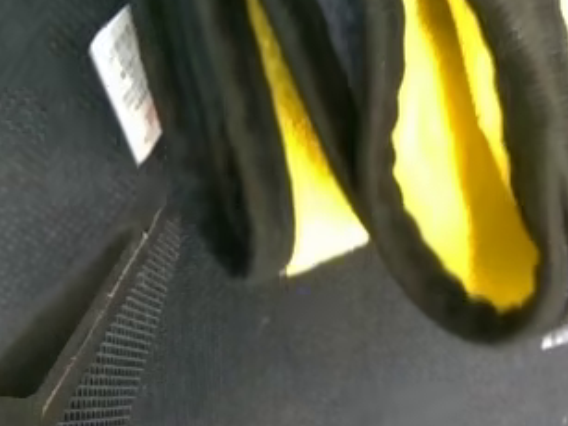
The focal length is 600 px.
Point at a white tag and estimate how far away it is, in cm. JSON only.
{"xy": [128, 80], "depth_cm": 11.3}
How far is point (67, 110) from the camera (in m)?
0.116
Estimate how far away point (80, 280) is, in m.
0.104
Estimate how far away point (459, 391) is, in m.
0.216
